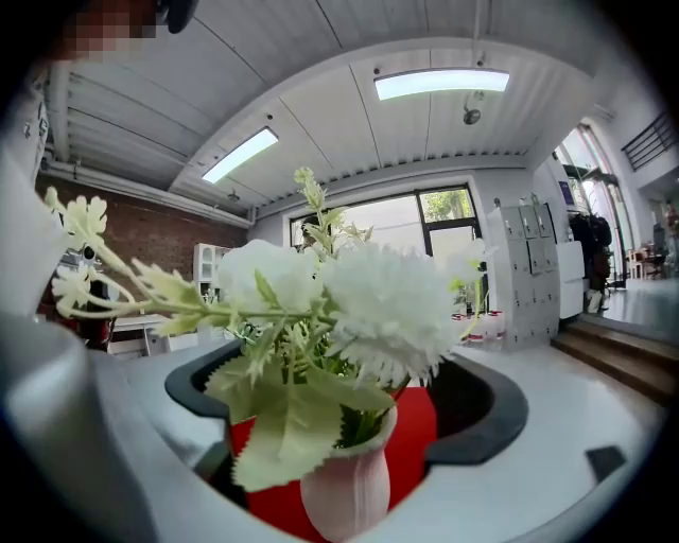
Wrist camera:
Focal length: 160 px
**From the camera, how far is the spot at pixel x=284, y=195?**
306 cm

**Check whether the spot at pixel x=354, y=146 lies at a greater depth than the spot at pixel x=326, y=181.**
nope

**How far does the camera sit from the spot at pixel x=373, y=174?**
246 cm

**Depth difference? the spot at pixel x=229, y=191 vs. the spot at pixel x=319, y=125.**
103 cm

